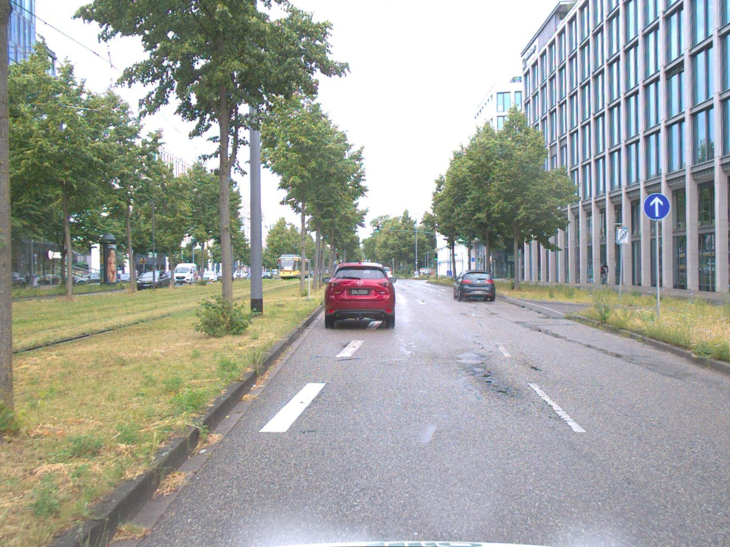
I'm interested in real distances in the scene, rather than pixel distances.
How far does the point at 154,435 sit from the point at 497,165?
41176 mm

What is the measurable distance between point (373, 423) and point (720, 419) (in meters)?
3.55

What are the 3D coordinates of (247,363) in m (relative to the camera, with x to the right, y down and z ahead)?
(-1.61, 1.17, 10.11)

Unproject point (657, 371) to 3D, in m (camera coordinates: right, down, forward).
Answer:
(4.40, 1.41, 10.98)

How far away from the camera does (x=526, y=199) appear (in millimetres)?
43274

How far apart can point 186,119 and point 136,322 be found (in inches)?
241

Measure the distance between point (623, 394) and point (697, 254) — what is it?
40.2 m

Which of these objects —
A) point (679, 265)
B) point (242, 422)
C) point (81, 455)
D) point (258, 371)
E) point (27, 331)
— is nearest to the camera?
point (81, 455)

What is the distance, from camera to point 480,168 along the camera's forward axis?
46009mm

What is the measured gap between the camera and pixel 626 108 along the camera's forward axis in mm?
56259

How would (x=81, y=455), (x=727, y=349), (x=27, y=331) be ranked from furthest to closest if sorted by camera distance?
(x=27, y=331)
(x=727, y=349)
(x=81, y=455)

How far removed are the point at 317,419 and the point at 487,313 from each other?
62.2 ft

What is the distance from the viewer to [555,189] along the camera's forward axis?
139 feet

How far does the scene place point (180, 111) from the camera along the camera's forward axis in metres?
16.9

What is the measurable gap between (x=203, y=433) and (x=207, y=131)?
411 inches

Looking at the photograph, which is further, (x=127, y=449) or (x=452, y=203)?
(x=452, y=203)

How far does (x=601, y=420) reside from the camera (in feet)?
24.2

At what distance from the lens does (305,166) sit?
3424cm

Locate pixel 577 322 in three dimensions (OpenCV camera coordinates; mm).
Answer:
(6180, 1348, 21293)

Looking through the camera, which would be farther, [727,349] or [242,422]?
[727,349]

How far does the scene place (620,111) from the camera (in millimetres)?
56549

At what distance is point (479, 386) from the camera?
9.49m

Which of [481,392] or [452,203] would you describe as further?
[452,203]
